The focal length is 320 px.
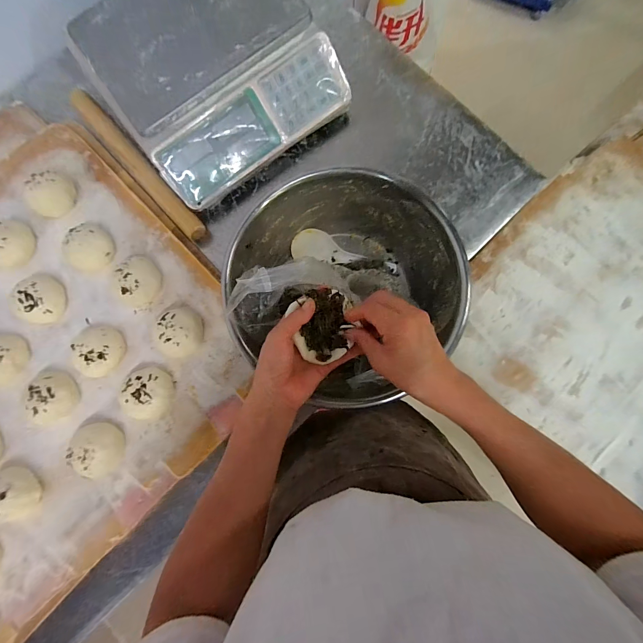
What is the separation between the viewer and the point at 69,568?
0.48 m

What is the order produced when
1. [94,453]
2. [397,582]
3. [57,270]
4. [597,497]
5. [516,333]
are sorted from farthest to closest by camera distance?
[516,333]
[57,270]
[94,453]
[597,497]
[397,582]

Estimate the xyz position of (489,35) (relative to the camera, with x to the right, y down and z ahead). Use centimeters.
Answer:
(82.3, -139.8, 157.0)

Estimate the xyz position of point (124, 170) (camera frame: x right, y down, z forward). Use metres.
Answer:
(-0.339, -0.259, 0.553)

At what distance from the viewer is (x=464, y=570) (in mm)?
219

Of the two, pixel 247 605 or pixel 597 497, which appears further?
pixel 597 497

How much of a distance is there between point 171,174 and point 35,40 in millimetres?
388

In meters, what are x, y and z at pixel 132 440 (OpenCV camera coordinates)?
(-0.290, 0.183, 0.491)

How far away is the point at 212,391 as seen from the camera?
0.50 metres

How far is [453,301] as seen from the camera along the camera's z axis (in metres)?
0.42

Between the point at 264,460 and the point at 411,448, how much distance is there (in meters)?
0.21

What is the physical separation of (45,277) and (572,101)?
7.377ft

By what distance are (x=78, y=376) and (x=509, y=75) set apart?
2.20 metres

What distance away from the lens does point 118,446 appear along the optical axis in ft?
1.58

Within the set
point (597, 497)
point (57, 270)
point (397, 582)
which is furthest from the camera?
point (57, 270)

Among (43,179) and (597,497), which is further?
(43,179)

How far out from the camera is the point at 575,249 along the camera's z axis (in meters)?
0.58

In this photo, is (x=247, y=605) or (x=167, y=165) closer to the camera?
(x=247, y=605)

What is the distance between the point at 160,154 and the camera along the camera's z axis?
48.5 cm

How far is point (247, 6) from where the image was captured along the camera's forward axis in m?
0.47

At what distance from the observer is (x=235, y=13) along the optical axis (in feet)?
1.55

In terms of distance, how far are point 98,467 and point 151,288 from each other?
27.1 cm

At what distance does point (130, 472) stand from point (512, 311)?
68.2 cm
